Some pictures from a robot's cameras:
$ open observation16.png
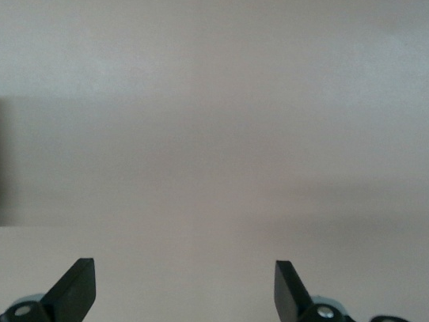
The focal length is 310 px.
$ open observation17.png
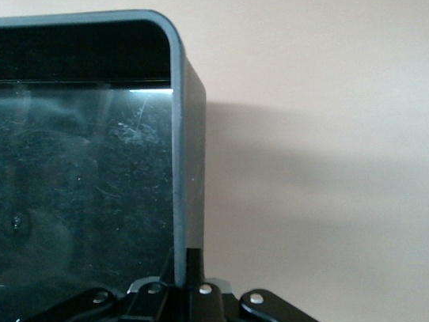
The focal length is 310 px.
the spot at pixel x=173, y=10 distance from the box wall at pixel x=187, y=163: 21cm
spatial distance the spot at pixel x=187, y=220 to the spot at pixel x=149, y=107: 11cm
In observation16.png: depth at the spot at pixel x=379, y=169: 59cm
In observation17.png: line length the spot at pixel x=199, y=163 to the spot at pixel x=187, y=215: 5cm
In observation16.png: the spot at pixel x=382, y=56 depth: 56cm
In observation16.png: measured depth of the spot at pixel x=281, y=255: 61cm
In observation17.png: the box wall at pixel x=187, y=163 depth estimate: 13cm
